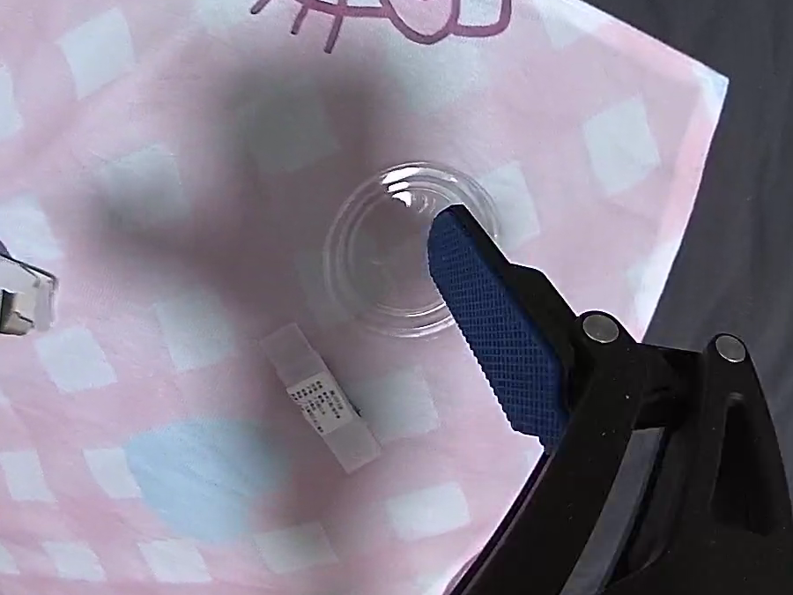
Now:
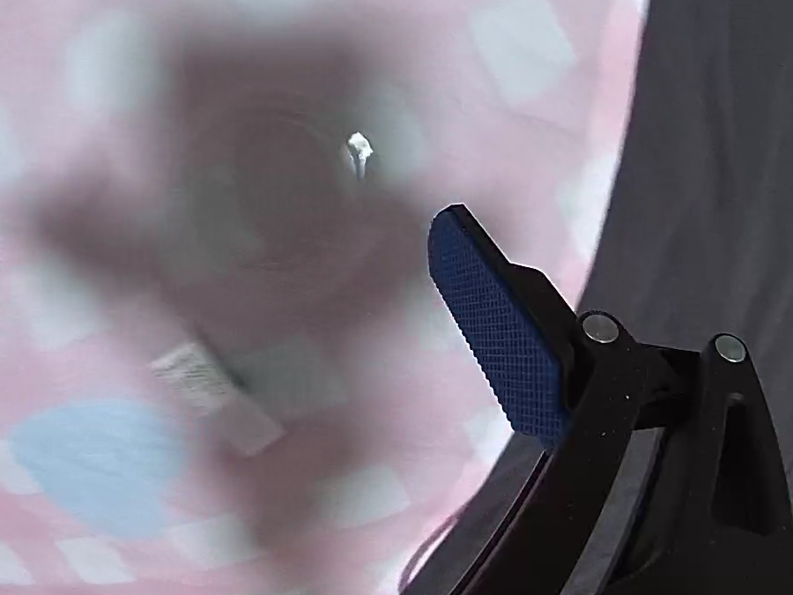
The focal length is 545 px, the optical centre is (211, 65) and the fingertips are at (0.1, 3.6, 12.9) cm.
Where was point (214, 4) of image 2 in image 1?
[381, 86]
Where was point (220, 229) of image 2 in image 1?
[359, 278]
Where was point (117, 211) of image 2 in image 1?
[270, 255]
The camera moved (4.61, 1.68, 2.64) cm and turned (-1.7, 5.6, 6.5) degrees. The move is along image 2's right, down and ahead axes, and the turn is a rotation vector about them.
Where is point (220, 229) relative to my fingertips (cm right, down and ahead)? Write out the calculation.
Same point in image 1: (359, 278)
Lens distortion: too large to triangulate
Estimated depth ~ 18.1 cm
Right of the camera ~ 0.3 cm
Down from the camera ~ 5.6 cm
Offset = (right, down, depth) - fingertips = (0.3, 5.6, 18.1) - (0.1, 3.6, 12.9) = (0.2, 2.0, 5.2) cm
Between the fingers? no
